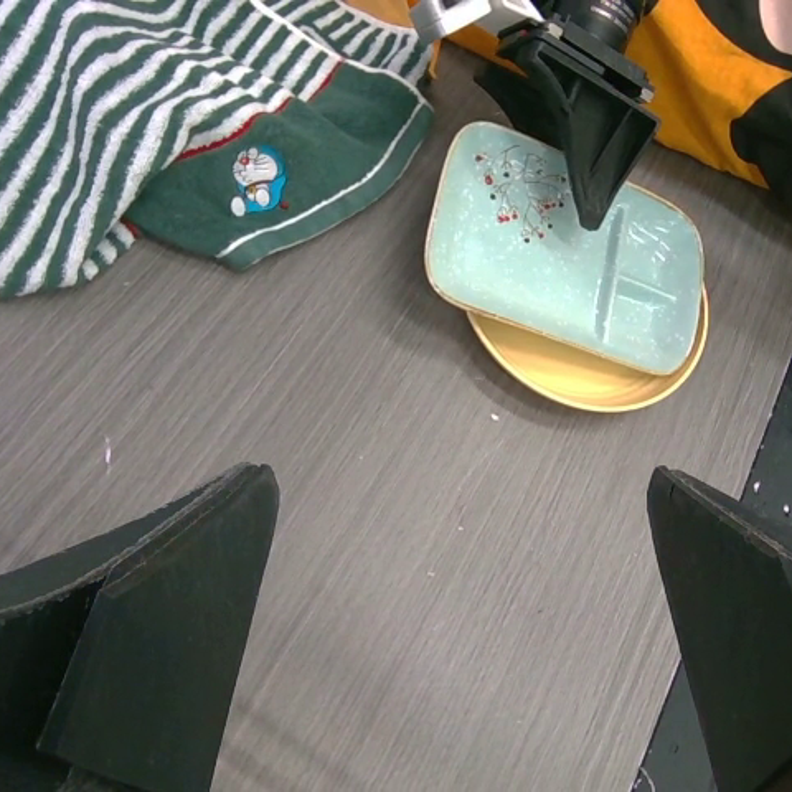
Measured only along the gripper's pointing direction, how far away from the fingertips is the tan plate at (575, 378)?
Roughly 0.224 m.
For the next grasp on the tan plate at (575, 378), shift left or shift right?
I'd say right.
